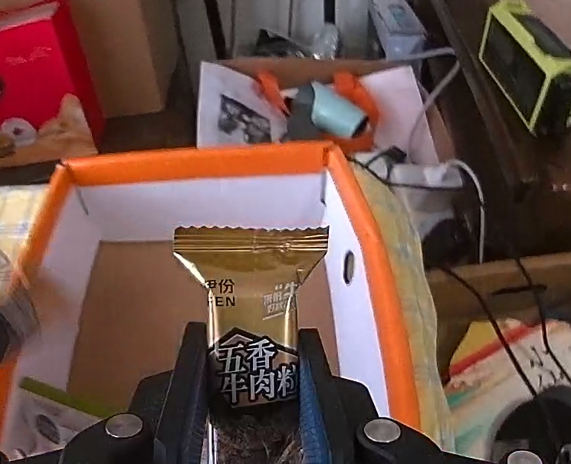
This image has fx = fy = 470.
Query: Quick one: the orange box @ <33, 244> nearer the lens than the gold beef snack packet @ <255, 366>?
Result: no
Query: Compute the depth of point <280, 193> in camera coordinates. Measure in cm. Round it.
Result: 30
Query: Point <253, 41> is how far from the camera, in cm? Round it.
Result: 97
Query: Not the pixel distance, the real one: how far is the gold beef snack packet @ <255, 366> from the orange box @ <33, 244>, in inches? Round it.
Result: 7
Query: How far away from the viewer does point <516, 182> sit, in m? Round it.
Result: 0.41
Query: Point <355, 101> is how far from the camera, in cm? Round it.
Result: 68
